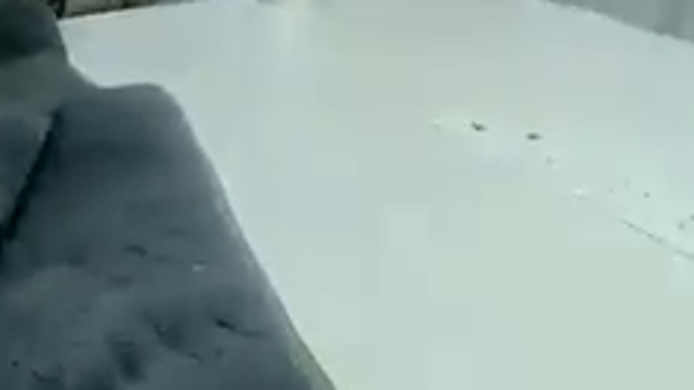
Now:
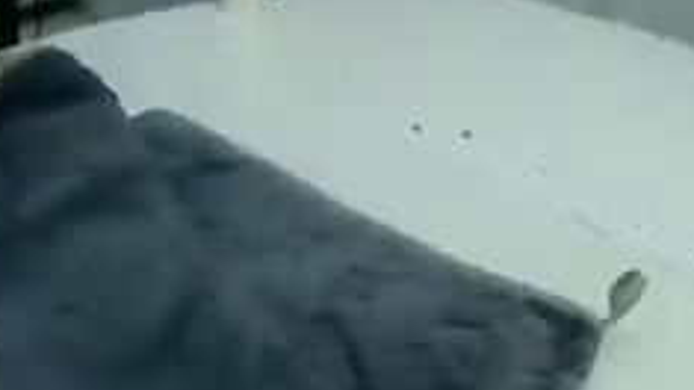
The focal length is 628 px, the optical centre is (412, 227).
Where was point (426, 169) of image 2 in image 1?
[483, 172]
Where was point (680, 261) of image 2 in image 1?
out of view
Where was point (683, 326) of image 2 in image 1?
out of view
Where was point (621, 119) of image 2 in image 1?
out of view
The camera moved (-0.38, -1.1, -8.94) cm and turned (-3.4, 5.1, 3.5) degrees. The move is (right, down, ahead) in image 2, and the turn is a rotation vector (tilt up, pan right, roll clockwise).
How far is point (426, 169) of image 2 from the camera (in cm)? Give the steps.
In image 1: (483, 172)
Lens distortion: small
Without the rotation = (483, 172) rotated by (3.4, -5.1, -3.5) degrees = (422, 132)
Shift in y = 132 - 169 = -37 px
Pixels from centre = 132 - 227 = -95 px
Depth = (focal length * move down - pixels from centre * move ahead) / shift = (628 * (-1.1) - (-95) * (-8.94)) / (-37) = (-690.8 - 849.3) / (-37) = -1540.1 / (-37) = 41.6 cm
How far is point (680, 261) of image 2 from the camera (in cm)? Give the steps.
In image 1: out of view, so can't triangulate
Estimated depth ≈ 34.6 cm
